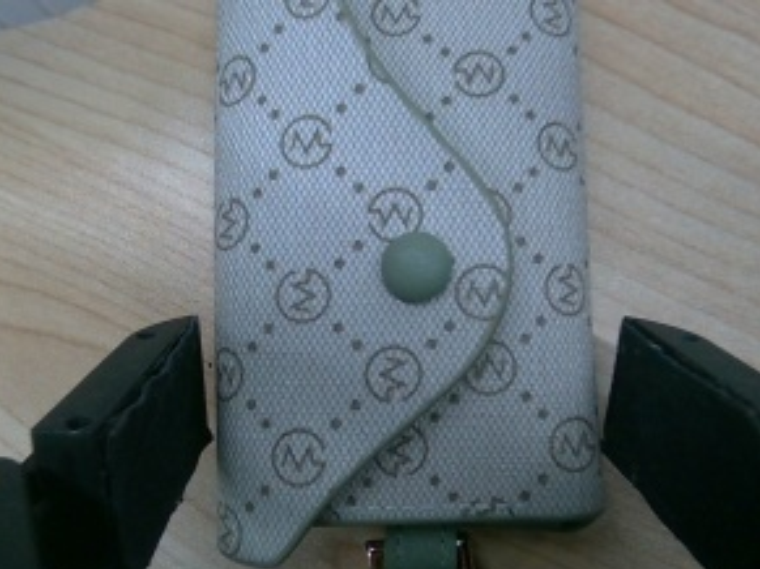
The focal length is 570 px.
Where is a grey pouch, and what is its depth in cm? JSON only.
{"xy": [403, 262], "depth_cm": 7.1}
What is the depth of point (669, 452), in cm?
7.4
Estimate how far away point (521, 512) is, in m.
0.077
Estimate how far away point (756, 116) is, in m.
0.111
